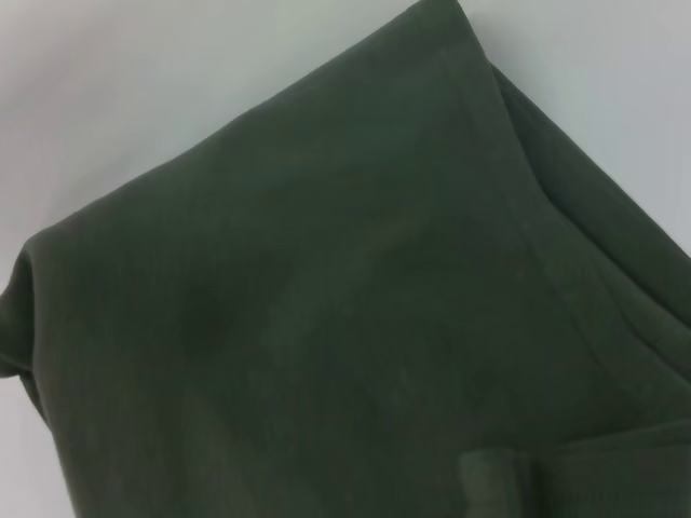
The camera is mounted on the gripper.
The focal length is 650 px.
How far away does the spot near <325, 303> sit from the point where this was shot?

25.4cm.

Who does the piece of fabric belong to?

The photo doesn't show who owns it, so I can't tell.

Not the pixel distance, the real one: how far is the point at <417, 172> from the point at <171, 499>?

15.8cm.

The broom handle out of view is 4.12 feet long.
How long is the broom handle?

4.12 feet

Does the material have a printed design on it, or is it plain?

It looks plain, with no printed design visible.

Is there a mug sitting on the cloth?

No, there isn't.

